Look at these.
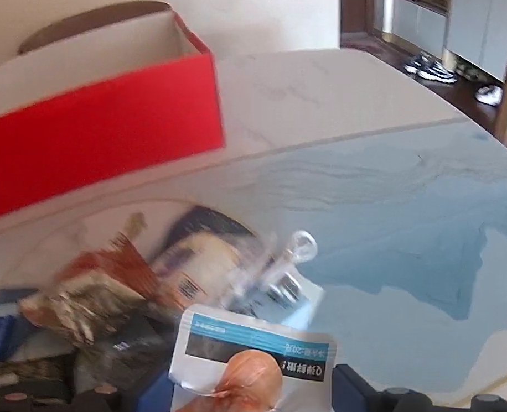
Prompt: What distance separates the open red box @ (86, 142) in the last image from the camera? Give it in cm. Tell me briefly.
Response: It's about 37.3 centimetres away.

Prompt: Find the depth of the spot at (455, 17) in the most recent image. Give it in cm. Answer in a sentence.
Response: The camera is 221.9 centimetres from the spot at (455, 17) in the most recent image.

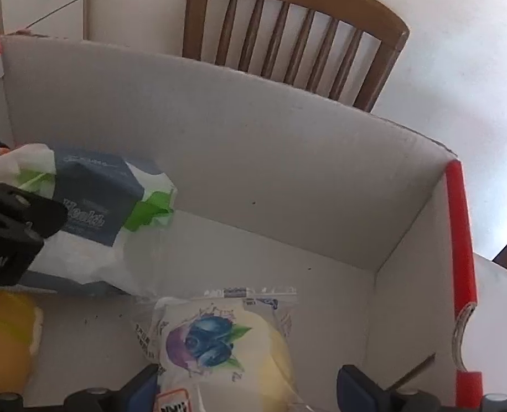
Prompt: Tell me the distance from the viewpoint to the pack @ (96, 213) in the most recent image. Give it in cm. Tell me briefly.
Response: I'd say 18.9 centimetres.

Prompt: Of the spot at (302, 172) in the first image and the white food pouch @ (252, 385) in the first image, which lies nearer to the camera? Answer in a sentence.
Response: The white food pouch @ (252, 385) in the first image is closer.

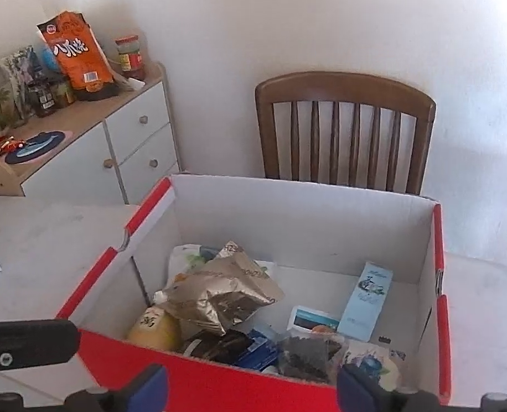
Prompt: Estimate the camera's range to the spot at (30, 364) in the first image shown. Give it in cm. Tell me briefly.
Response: Approximately 21.7 centimetres.

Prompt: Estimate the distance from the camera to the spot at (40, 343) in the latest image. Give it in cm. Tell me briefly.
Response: Roughly 14.3 centimetres.

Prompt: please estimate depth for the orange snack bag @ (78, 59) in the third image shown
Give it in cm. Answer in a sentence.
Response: The orange snack bag @ (78, 59) in the third image shown sits about 97.2 centimetres away.

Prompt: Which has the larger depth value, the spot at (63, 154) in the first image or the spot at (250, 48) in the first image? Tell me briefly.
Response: The spot at (250, 48) in the first image.

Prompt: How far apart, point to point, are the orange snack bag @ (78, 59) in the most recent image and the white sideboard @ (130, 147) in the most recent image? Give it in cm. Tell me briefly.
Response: Looks like 28.7 centimetres.

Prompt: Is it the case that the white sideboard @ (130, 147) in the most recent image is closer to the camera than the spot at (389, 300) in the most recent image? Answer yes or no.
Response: no

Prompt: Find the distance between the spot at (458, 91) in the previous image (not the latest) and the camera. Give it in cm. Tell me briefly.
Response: Looks like 85.1 centimetres.

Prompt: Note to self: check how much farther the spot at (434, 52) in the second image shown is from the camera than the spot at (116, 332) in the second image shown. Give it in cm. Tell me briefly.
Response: By about 60.1 centimetres.

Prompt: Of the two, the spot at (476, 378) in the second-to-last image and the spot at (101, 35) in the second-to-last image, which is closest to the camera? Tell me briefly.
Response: Looks like the spot at (476, 378) in the second-to-last image.

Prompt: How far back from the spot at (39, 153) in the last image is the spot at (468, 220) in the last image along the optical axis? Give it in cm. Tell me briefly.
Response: Around 34.4 centimetres deeper.

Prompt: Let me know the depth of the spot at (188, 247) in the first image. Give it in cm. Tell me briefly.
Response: The depth is 25.7 centimetres.

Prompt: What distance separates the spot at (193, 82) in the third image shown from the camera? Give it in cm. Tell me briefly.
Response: Approximately 116.6 centimetres.

